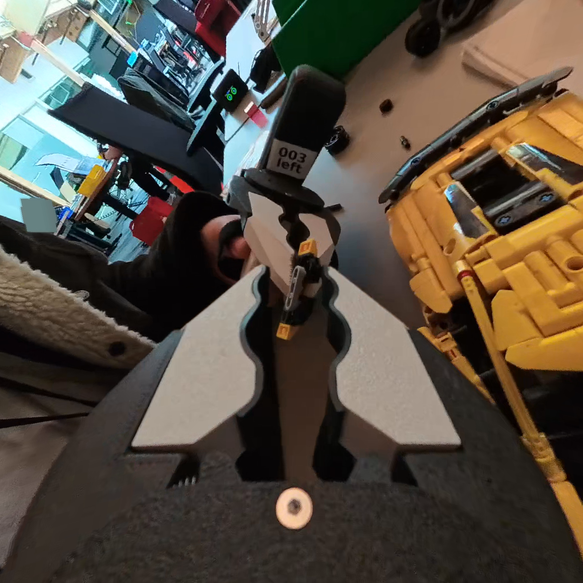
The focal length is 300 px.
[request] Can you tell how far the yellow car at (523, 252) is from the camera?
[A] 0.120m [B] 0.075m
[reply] A
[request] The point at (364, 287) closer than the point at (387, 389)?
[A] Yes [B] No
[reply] B
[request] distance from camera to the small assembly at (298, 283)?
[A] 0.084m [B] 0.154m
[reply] B
